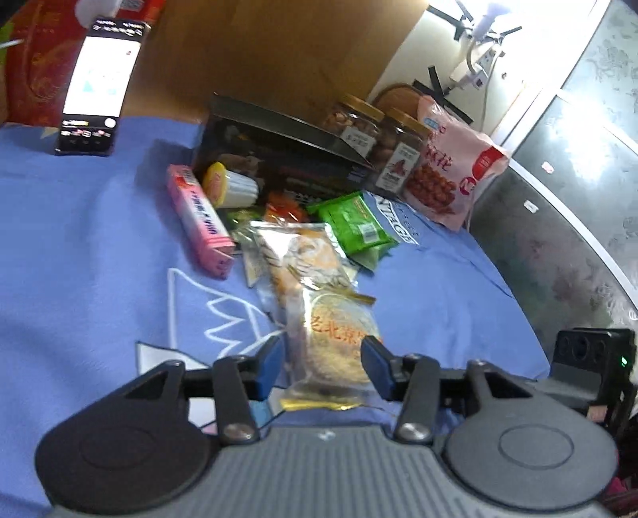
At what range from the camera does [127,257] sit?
0.178 metres

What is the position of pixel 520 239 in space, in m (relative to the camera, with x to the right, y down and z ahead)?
(0.497, -0.086, 0.642)

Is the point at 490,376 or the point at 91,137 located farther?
the point at 91,137

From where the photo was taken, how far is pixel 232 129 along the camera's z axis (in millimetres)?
249

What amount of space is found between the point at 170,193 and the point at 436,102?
1.933 feet

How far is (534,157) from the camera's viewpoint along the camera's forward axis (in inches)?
23.64

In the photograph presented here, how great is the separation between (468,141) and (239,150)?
19.16 inches

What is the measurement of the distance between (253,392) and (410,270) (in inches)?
12.80

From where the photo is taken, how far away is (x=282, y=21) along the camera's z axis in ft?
1.124

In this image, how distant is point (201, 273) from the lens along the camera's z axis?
0.677 feet

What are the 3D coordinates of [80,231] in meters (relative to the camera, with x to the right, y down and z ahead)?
(-0.184, -0.031, 0.164)

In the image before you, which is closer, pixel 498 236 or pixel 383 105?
pixel 383 105

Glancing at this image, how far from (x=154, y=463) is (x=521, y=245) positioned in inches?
31.74

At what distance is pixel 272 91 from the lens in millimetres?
441

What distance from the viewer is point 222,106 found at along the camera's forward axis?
324mm

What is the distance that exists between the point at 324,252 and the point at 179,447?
0.756 feet

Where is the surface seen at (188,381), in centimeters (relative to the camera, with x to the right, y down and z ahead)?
(-4.5, 3.5, 8.5)

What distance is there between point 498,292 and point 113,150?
26.49 inches

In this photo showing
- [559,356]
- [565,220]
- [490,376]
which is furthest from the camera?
[565,220]

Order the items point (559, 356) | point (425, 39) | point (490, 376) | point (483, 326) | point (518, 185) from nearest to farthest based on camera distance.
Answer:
1. point (490, 376)
2. point (559, 356)
3. point (483, 326)
4. point (425, 39)
5. point (518, 185)

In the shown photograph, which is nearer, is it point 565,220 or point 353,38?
point 353,38

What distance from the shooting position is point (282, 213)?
0.962 ft

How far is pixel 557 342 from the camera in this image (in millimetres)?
215
